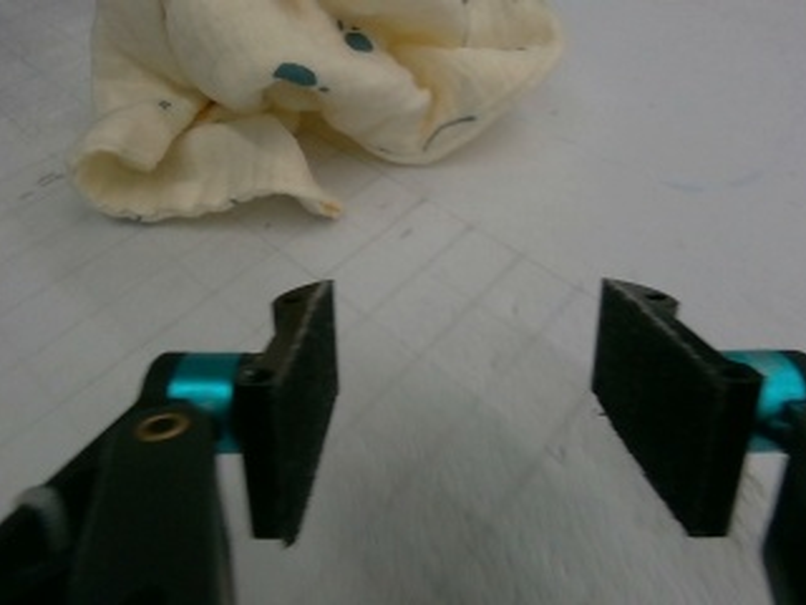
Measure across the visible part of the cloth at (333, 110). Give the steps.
Actual size ≈ 13.2 cm
Edge pixels: (96, 110), (502, 110)
Apparent size = 502 − 96 = 406 px
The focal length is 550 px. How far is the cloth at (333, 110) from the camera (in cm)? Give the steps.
Depth = focal length × actual size ÷ apparent size = 550 × 13.2 ÷ 406 = 17.9 cm
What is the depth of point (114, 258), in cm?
16.7
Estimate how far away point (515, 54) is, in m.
0.182
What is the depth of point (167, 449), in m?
0.062
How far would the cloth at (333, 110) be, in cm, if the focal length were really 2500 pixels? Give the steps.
Depth = focal length × actual size ÷ apparent size = 2500 × 13.2 ÷ 406 = 81.3 cm
